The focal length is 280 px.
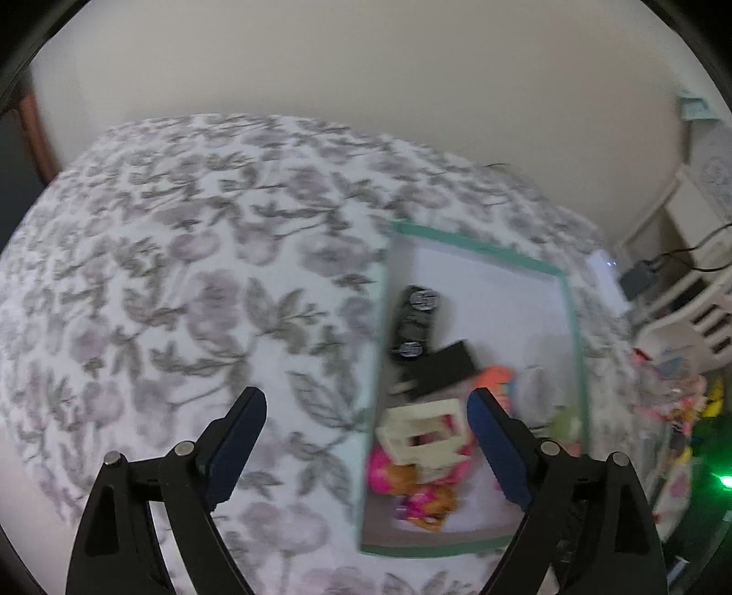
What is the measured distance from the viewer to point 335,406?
0.216 metres

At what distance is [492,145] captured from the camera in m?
0.404

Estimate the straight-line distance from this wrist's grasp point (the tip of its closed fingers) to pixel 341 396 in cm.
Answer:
9.7

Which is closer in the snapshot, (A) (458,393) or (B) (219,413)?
(B) (219,413)

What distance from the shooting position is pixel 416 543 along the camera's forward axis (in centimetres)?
16.8

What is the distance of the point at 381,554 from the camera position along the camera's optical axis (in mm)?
140

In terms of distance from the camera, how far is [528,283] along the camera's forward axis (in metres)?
0.305

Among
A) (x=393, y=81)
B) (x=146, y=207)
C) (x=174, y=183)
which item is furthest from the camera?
(x=393, y=81)

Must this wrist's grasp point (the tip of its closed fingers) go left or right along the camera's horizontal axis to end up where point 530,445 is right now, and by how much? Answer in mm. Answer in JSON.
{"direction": "right", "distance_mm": 51}

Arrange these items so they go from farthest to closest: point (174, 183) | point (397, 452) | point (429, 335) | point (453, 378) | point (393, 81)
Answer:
1. point (393, 81)
2. point (174, 183)
3. point (429, 335)
4. point (453, 378)
5. point (397, 452)

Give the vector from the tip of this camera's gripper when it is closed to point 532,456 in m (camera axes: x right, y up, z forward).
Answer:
(0.050, -0.007, -0.066)

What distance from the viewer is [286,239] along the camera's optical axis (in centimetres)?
28.3

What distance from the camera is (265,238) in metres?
0.280

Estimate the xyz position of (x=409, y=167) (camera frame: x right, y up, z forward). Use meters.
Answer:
(0.066, 0.219, 0.375)

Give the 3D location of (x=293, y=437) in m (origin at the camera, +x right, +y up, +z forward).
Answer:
(-0.056, -0.096, 0.199)

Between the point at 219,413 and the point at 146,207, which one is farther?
the point at 146,207

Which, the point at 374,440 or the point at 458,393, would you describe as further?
the point at 458,393

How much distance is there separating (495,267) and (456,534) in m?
0.285

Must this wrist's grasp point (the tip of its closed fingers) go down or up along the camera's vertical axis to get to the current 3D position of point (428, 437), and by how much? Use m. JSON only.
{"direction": "down", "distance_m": 0.055}

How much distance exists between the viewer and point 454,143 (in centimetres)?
42.4

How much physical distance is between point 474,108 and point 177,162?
498 mm

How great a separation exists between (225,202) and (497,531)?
1.504ft

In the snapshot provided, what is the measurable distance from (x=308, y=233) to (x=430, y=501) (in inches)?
10.74

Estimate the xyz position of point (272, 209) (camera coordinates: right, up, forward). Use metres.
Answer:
(-0.108, 0.123, 0.300)

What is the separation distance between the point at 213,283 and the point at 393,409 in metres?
0.205

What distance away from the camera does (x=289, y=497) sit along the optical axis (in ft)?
0.580

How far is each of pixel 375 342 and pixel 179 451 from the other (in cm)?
19.5
